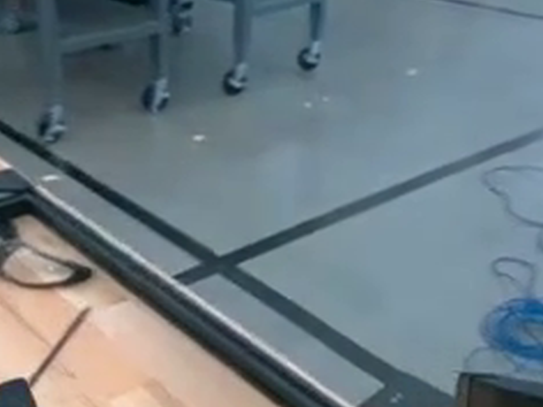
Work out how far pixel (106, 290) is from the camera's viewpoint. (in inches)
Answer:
26.4 in
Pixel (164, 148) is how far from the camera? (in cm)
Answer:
306.5 cm
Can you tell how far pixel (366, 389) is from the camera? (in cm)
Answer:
182.9 cm
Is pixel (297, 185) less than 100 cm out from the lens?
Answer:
No
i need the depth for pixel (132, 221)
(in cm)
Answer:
252.6 cm
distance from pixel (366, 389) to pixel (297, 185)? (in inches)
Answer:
44.1 in
